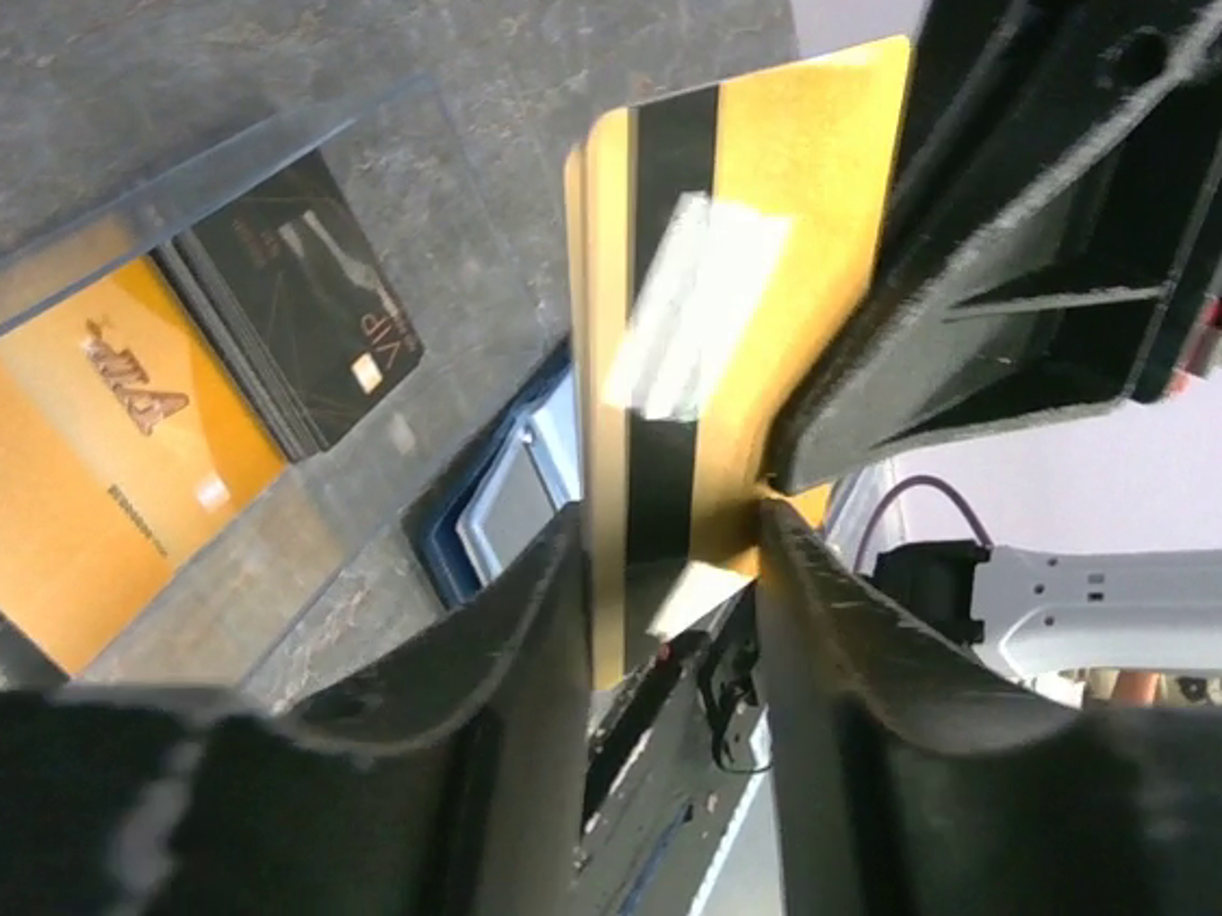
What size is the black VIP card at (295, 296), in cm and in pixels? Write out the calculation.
Actual size ≈ 7.4 cm
Endpoints: (236, 202), (368, 411)
Size in the image = √((368 − 236)² + (411 − 202)²) = 247 px
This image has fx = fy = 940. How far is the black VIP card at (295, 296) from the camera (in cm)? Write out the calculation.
Depth = focal length × actual size ÷ size in the image = 940 × 7.4 ÷ 247 = 28.2 cm
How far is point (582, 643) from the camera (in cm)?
9.0
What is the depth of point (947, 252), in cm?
13.9
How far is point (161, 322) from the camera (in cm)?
25.3
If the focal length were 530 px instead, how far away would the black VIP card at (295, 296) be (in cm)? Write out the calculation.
Depth = focal length × actual size ÷ size in the image = 530 × 7.4 ÷ 247 = 15.9 cm
